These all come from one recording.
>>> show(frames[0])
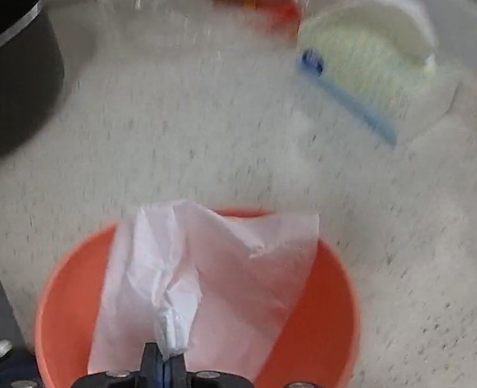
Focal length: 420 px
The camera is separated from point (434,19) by 362 mm.
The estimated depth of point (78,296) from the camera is 200 mm.
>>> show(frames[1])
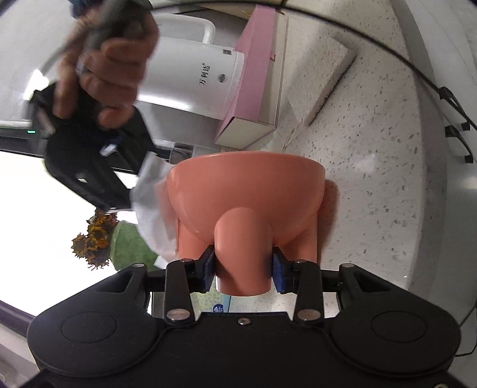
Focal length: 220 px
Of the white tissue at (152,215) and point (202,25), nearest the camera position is the white tissue at (152,215).
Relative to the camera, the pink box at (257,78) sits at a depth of 310 mm.
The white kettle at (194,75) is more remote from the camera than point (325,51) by 127 mm.
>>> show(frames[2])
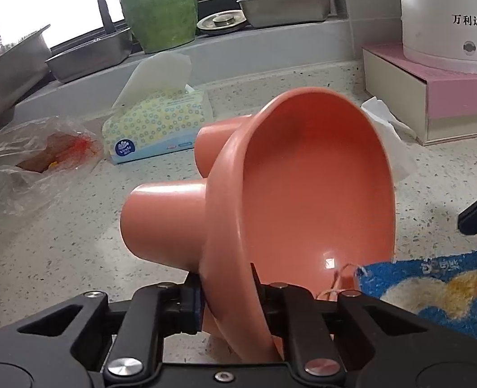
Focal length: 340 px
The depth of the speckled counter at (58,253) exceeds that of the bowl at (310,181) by 104 mm.
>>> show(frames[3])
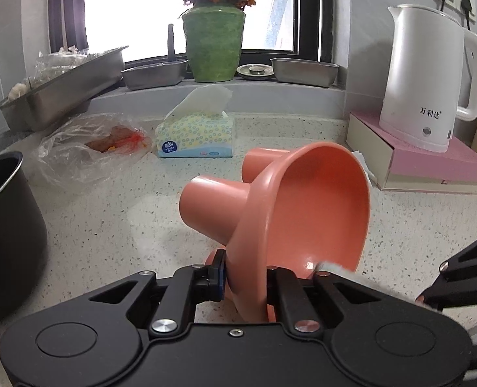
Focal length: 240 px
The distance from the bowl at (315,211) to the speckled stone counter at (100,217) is 259 mm.
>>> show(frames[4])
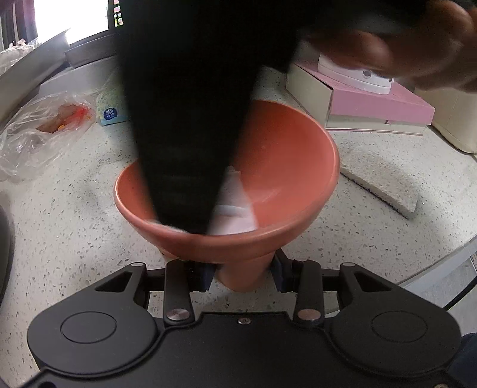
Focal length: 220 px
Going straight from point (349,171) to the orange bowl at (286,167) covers 116 mm.
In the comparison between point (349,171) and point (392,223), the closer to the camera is point (392,223).
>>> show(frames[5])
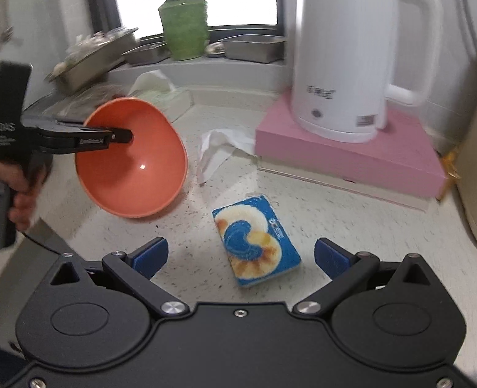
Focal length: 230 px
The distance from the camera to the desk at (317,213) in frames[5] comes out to 283 mm.
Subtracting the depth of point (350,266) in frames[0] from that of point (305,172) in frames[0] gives 49 mm.
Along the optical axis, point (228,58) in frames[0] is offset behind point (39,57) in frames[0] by 96 mm.
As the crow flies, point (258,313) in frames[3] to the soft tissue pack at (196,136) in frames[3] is 333 mm.
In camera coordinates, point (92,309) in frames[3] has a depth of 60 mm.
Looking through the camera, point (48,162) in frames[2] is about 444 mm away.
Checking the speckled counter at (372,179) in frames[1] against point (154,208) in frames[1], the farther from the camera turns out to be point (154,208) in frames[1].
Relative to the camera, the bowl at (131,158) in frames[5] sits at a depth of 286 mm.
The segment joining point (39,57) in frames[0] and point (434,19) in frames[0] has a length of 368 mm.
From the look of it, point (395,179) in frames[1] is 115 mm from the camera.
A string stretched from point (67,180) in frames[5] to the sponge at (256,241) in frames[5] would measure 397 mm.
